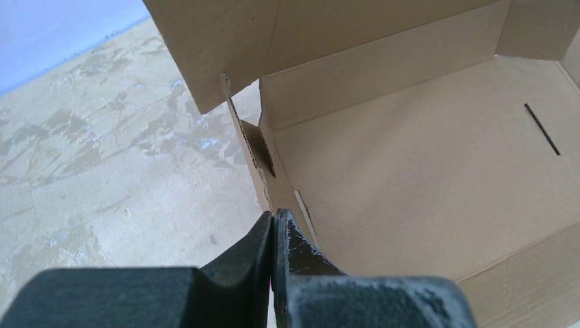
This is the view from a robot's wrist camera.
Q1. What is the distance between the surface at [63, 28] and the surface at [516, 242], measured point to point?
A1. 23.1 inches

Q2. Give me the range from the camera to the surface at [395, 236].
A2. 10.3 inches

Q3. What's the camera's distance to the surface at [427, 46]?
A3. 11.4 inches

Q4. I'd like the distance from the camera to the surface at [63, 28].
A4. 15.5 inches

Q5. How far away from the viewer does the surface at [343, 167] sit?
A5. 11.2 inches

Q6. Depth-wise, which is further back, the surface at [254, 308] or the surface at [516, 242]?
A6. The surface at [516, 242]

